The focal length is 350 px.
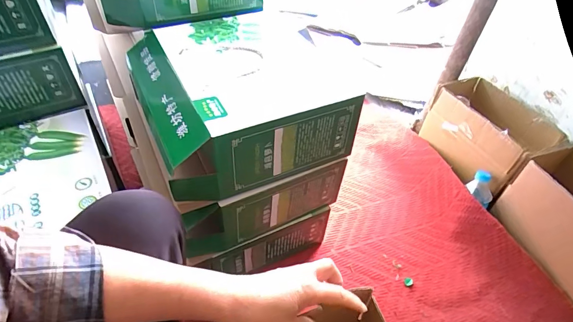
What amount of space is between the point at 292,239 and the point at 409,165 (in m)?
0.448

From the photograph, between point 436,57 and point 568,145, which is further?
point 436,57

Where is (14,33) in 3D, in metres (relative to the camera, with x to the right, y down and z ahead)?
(-0.468, -0.220, 0.603)

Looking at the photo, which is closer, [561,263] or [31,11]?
[31,11]

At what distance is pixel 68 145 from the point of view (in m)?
0.647

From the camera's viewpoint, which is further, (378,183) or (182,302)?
(378,183)

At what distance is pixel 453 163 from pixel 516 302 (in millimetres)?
359

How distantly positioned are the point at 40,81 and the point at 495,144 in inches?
38.19

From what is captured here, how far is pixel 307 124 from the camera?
55.5 cm

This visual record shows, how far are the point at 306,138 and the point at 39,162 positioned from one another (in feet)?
1.552

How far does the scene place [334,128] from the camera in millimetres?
595

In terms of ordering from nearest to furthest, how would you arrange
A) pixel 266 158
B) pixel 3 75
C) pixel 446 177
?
1. pixel 266 158
2. pixel 3 75
3. pixel 446 177

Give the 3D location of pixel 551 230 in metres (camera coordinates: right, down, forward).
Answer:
(0.556, 0.146, 0.745)

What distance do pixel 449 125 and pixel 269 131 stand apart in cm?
61.5

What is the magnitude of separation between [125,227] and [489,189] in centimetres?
81.2

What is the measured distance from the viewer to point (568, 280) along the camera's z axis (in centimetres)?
72.3

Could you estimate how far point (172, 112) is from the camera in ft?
1.797

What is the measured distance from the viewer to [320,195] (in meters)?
0.724

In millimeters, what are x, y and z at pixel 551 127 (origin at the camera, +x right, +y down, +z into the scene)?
(636, -80, 852)

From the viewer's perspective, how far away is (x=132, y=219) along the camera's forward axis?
39.6 cm

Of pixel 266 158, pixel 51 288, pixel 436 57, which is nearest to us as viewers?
pixel 51 288

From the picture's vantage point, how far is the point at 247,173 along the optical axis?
567 mm

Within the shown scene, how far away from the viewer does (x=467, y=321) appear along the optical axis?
74.9 cm
